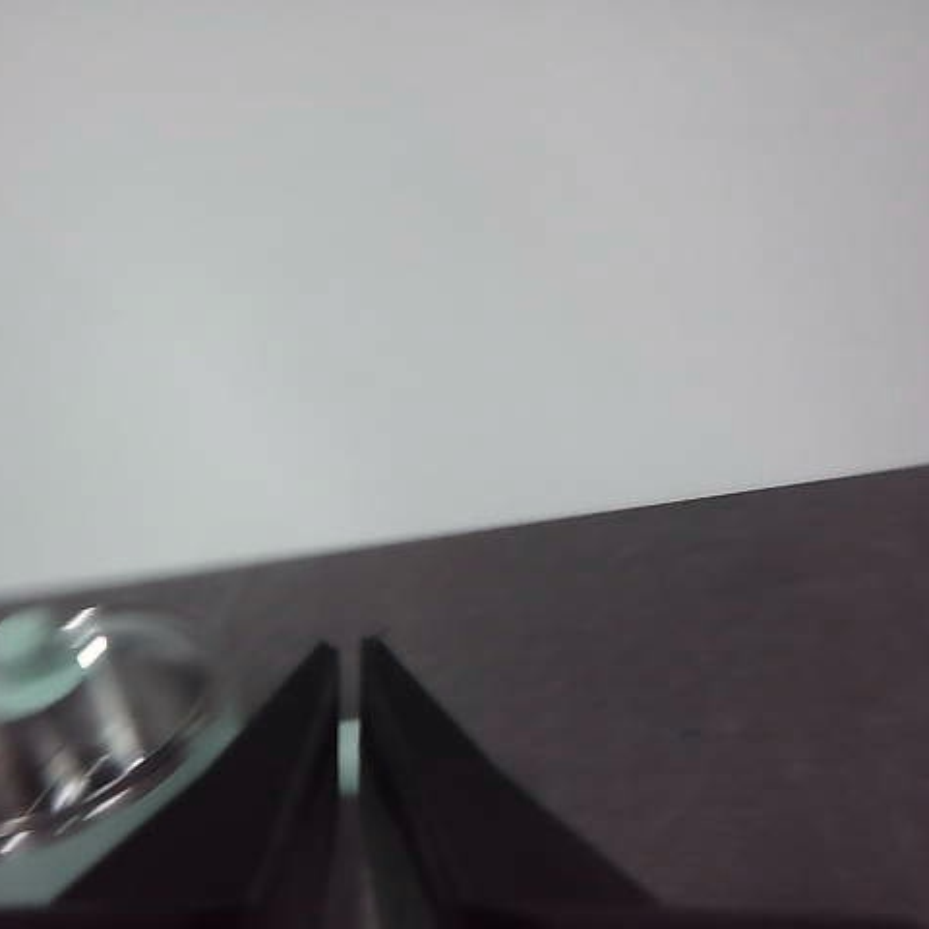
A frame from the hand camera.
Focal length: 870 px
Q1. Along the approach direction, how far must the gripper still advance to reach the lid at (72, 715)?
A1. Approximately 222 mm.

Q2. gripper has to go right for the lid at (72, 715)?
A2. No.

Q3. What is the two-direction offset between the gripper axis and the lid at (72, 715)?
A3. 123 mm left / 177 mm down.

